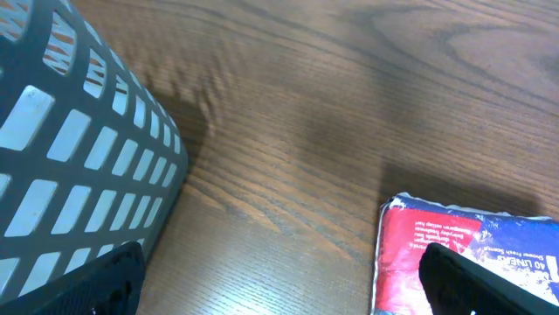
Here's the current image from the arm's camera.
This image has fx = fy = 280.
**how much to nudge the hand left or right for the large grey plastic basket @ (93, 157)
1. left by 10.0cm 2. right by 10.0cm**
1

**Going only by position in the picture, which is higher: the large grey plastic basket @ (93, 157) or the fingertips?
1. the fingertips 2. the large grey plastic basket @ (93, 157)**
2

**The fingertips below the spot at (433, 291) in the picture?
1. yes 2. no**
2

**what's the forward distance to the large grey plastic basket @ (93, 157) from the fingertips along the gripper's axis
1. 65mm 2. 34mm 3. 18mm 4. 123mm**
1

